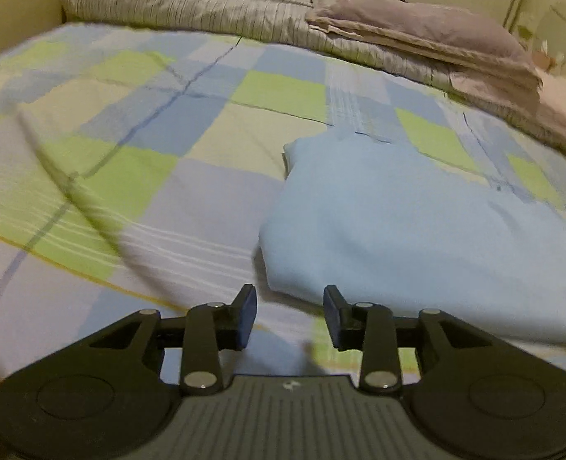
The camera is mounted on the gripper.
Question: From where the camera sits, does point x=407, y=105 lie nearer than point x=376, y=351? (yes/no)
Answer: no

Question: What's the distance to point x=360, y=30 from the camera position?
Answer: roughly 67.2 centimeters

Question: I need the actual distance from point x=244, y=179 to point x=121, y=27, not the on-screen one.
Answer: roughly 74.5 centimeters

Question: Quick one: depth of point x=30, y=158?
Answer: roughly 24.7 centimeters

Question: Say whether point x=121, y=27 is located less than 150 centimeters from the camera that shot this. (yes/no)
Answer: yes

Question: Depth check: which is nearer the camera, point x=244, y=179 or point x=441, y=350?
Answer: point x=441, y=350

